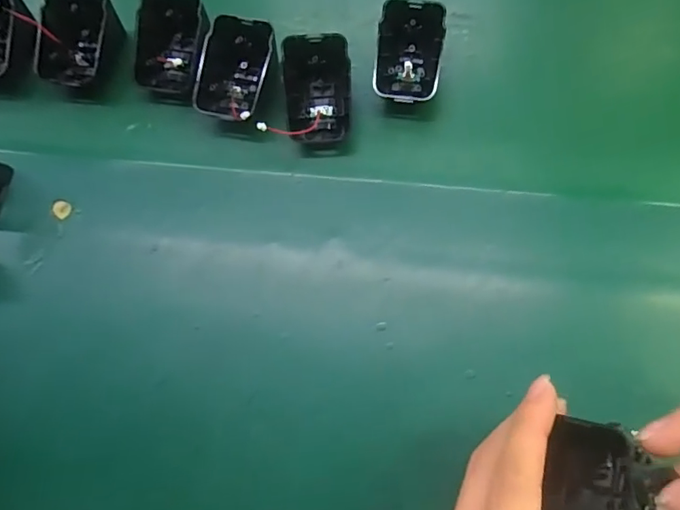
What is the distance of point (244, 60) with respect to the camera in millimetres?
365

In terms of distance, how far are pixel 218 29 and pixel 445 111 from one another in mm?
605

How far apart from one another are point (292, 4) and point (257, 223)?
0.98 metres

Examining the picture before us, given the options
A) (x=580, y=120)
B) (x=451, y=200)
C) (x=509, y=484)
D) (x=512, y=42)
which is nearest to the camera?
(x=509, y=484)

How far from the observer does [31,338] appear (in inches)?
13.38

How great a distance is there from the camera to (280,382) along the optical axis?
0.31 m

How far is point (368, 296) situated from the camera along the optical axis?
0.31 meters

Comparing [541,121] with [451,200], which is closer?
[451,200]

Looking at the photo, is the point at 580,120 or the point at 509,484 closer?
the point at 509,484

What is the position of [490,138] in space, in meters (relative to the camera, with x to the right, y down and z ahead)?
(0.264, -0.205, 0.866)

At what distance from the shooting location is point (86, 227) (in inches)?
14.05

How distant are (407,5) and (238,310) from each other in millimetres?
230

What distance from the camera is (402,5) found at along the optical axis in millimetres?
342

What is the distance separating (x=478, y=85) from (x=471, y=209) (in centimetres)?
67.1

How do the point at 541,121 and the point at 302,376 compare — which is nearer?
the point at 302,376

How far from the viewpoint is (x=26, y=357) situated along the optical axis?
0.34 metres

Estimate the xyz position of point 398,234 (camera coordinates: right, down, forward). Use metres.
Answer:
(0.038, -0.013, 0.325)

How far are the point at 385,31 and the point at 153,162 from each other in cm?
18.1

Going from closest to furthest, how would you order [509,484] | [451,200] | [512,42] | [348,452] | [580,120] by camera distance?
[509,484]
[348,452]
[451,200]
[580,120]
[512,42]

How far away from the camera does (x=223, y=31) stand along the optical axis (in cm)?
35.8

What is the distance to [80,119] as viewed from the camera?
0.39 m

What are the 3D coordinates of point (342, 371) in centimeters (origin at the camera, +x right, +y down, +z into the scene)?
(0.3, 6.8, 30.7)

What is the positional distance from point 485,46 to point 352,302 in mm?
786
